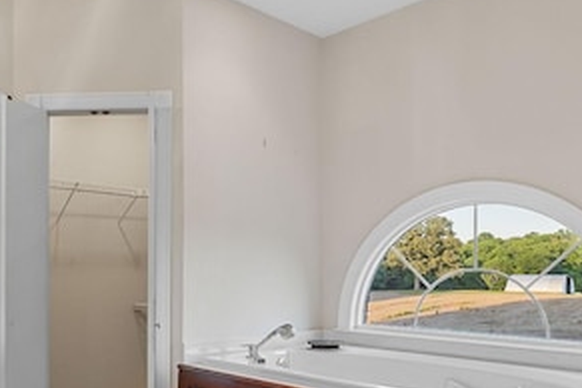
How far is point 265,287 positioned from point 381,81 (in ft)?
4.63

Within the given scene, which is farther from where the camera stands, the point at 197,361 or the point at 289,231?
the point at 289,231

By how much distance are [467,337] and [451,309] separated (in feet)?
0.66

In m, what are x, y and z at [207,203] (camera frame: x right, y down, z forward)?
(-0.46, 0.05, 3.08)

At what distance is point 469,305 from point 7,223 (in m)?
2.52

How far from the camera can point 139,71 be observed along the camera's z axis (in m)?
3.04

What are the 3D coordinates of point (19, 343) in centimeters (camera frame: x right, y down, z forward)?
(-140, 76, 271)

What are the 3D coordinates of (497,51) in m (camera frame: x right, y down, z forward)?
(1.02, -0.70, 3.29)

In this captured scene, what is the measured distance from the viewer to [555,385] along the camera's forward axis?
2700 mm

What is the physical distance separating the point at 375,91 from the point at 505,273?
1.30 metres

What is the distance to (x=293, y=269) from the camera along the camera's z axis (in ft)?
11.8

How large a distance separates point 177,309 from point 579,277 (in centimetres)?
196

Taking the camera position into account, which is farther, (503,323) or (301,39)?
(301,39)

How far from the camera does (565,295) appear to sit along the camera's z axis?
3046 mm

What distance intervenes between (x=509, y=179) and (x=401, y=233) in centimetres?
68

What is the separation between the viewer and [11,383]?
2.64 m

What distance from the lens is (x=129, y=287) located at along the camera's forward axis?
15.3ft

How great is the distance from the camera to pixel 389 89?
12.0 feet

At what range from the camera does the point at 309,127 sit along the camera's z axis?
152 inches

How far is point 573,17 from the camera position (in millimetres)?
3060

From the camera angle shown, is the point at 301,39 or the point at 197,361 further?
the point at 301,39
